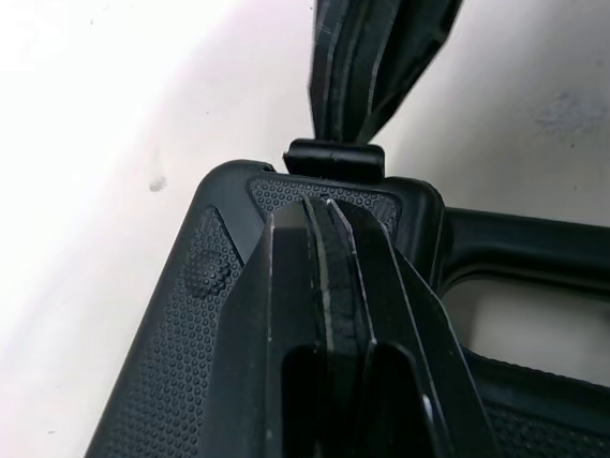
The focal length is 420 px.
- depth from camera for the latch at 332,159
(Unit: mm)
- 107 millimetres.
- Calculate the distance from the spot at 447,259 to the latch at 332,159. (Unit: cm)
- 3.9 centimetres.
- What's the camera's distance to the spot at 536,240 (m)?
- 0.107 metres.
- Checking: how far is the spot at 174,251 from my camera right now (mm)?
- 111 millimetres.
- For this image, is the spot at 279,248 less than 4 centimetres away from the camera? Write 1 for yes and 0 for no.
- 0
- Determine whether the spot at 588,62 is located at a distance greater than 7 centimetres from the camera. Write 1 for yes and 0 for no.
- 1
